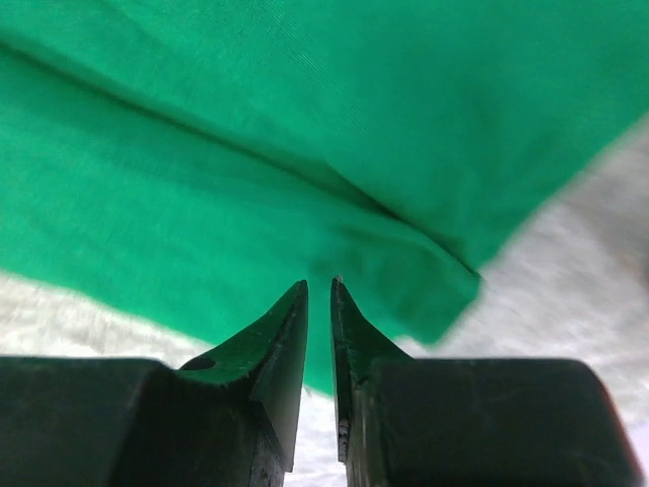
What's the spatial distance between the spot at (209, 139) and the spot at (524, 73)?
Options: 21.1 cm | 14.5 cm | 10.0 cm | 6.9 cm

10.0 cm

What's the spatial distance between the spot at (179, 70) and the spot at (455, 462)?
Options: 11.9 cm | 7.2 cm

11.9 cm

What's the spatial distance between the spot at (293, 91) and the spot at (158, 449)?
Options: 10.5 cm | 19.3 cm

10.5 cm

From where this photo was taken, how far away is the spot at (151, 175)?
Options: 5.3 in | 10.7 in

5.3 in

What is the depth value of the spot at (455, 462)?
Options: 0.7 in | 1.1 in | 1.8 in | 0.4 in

1.1 in

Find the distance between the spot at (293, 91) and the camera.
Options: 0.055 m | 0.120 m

0.120 m

